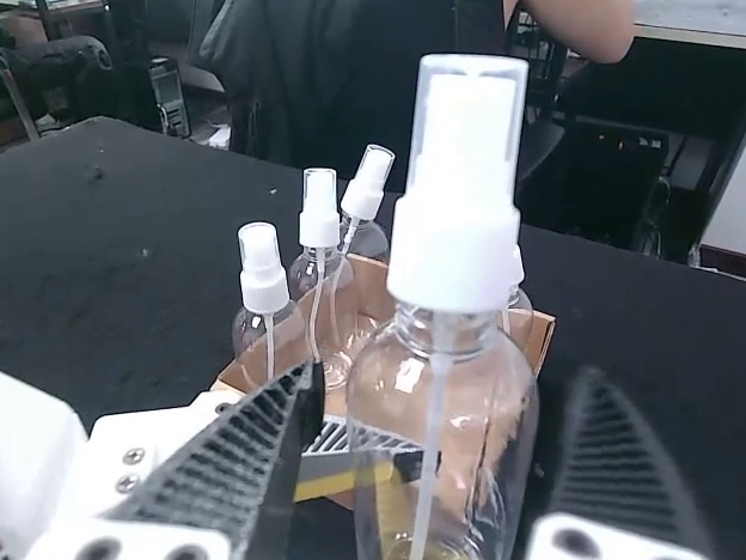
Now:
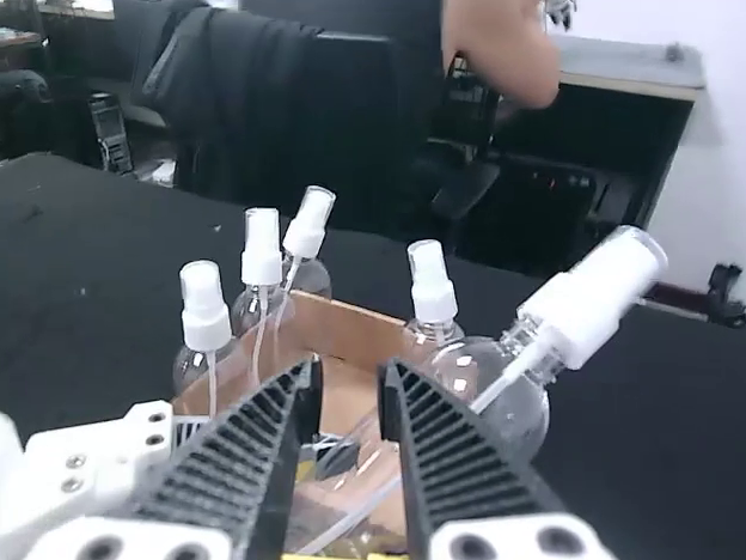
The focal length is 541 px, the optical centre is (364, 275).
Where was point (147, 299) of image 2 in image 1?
[206, 261]
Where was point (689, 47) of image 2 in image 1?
out of view
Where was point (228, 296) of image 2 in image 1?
[286, 258]
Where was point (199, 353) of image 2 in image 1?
[257, 315]
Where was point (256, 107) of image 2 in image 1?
[312, 66]
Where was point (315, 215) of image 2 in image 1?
[373, 176]
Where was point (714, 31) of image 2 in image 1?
out of view
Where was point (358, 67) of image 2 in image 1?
[417, 21]
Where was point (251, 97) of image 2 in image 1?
[307, 56]
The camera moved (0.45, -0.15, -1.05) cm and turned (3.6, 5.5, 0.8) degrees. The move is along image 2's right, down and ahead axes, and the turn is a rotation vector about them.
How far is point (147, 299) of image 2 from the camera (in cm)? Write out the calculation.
In image 1: (206, 261)
Lens distortion: small
Without the rotation = (206, 261) rotated by (-3.6, -5.5, -0.8) degrees = (148, 298)
Disparity in x = 148 − 147 = 1 px, too small to triangulate
Depth ≈ 45.9 cm
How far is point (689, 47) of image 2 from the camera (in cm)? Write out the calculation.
In image 1: out of view, so can't triangulate
Depth ≈ 145.3 cm
